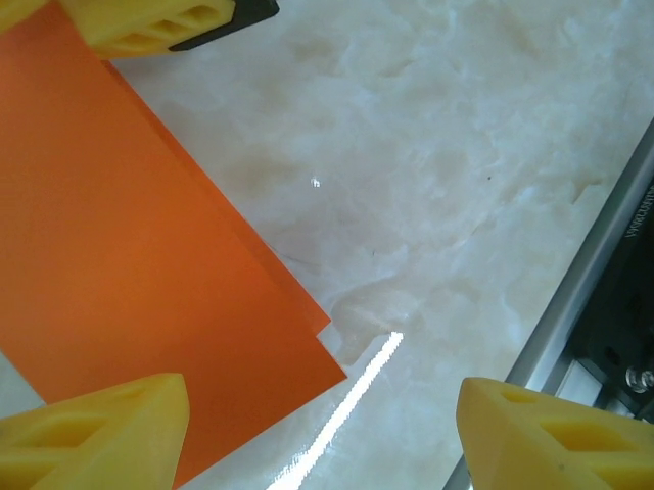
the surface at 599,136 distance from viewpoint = 0.236 metres
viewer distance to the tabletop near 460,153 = 0.205 metres
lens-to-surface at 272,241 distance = 0.170 metres
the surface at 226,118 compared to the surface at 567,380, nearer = The surface at 226,118
